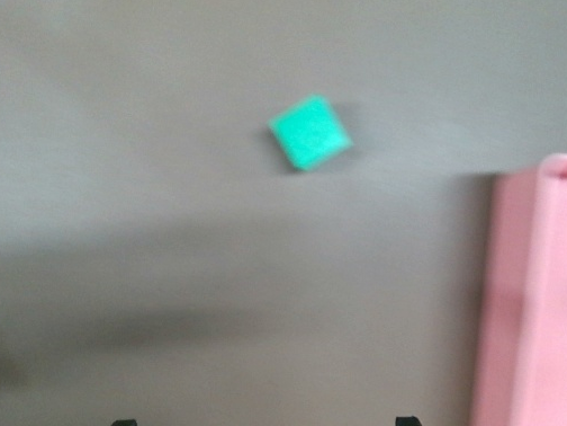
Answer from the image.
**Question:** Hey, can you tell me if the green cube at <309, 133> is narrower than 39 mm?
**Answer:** Nope

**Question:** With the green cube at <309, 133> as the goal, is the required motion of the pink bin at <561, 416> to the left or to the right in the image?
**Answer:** Left

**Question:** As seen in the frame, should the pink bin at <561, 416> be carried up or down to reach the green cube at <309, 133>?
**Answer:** Up

